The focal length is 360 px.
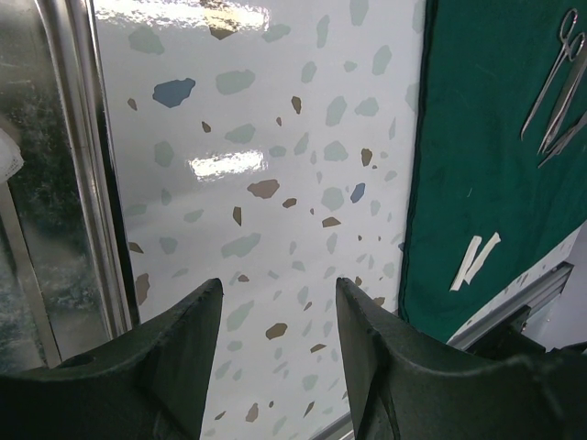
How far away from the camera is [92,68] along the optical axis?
0.449 ft

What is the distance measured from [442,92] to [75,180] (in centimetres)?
24.5

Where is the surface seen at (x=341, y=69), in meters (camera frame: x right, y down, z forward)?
(0.025, -0.090, 0.208)

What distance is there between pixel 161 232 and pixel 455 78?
23.6 centimetres

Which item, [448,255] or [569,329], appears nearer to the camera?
[448,255]

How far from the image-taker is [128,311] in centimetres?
18.6

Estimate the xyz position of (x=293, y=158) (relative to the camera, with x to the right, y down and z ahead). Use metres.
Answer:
(-0.003, -0.038, 0.212)

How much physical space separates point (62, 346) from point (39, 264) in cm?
4.6

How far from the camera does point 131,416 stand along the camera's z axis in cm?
6.4

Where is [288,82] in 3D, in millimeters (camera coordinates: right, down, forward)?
(-6, -75, 190)

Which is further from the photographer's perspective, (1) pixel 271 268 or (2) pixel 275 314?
(2) pixel 275 314

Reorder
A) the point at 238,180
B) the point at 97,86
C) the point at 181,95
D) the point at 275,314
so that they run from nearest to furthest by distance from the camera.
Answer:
the point at 97,86 → the point at 181,95 → the point at 238,180 → the point at 275,314

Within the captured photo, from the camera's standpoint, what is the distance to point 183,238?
7.46 inches

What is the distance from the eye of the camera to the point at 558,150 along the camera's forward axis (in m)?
0.455

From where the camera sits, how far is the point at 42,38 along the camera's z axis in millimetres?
124

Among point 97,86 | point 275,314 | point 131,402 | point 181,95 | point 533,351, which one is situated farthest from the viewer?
point 533,351

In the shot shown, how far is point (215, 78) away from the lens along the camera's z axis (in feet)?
0.547

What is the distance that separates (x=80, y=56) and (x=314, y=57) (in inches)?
4.42

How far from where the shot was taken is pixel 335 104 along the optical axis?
0.706 feet

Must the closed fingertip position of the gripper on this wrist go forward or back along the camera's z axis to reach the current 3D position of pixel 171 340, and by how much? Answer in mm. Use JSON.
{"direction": "back", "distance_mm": 63}

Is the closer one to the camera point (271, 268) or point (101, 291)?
point (101, 291)

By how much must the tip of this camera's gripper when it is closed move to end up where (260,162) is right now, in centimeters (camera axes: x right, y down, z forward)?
(-1.4, -5.8, 5.1)

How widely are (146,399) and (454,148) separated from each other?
302 mm

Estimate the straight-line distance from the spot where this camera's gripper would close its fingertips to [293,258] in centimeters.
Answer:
9.6

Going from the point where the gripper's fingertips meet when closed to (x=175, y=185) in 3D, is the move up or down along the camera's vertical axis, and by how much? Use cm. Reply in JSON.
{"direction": "up", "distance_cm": 4.3}

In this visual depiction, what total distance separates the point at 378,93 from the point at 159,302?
18.5 centimetres

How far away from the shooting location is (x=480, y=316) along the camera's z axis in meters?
0.533
